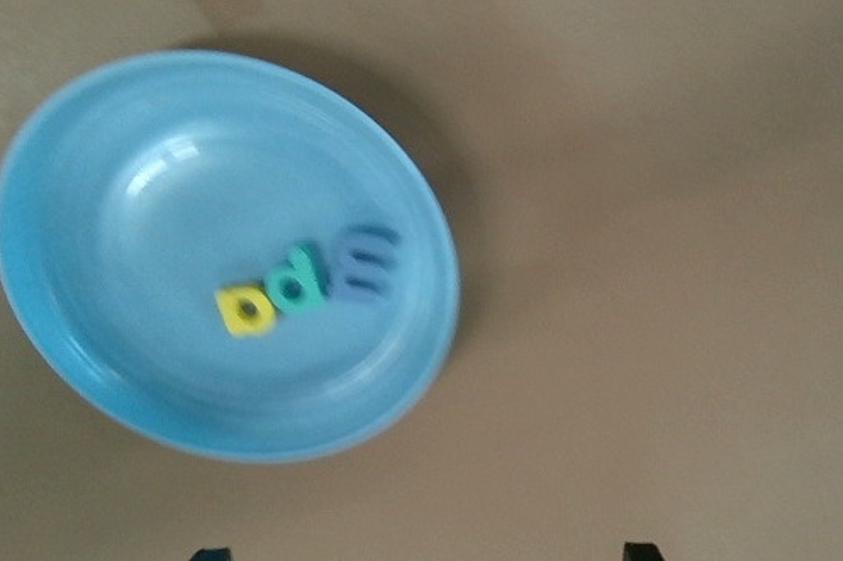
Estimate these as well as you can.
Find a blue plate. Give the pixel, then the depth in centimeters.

column 95, row 183, 28.2 cm

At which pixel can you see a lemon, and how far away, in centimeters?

I don't see the lemon anywhere in the frame.

